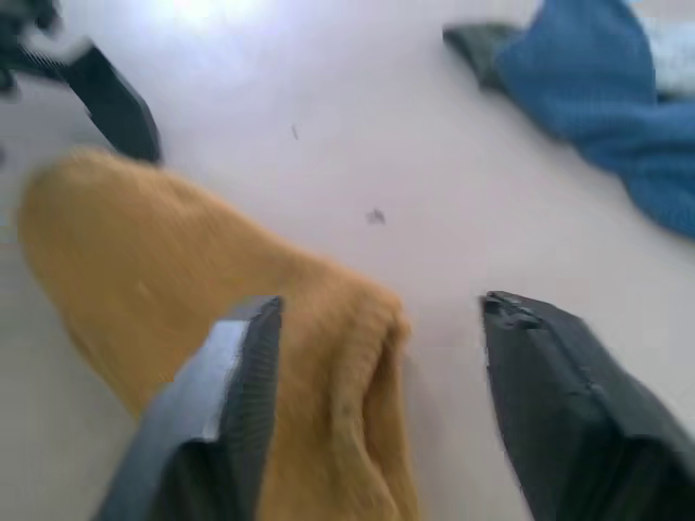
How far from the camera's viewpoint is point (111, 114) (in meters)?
0.214

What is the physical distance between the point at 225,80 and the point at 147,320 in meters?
0.188

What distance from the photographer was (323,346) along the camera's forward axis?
12.9cm

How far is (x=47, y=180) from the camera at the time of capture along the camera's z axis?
0.515 ft

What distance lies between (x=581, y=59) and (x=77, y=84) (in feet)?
0.916

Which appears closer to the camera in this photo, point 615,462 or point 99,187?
point 615,462

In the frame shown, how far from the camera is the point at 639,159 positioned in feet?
0.757

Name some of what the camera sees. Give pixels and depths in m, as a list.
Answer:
- cuff (348, 326): 0.132 m

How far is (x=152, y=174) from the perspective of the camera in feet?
0.544

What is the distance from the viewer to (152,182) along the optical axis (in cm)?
16.2

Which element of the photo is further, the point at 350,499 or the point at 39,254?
the point at 39,254

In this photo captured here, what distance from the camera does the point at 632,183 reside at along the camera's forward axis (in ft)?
0.766

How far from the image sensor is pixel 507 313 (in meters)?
0.089

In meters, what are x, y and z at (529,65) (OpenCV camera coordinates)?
(0.112, -0.117, 0.252)

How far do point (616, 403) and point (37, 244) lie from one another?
0.177 metres

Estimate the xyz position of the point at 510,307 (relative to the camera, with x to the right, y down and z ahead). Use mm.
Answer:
(35, 10, 89)

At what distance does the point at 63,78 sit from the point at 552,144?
0.275m

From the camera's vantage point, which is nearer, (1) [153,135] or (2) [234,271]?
(2) [234,271]
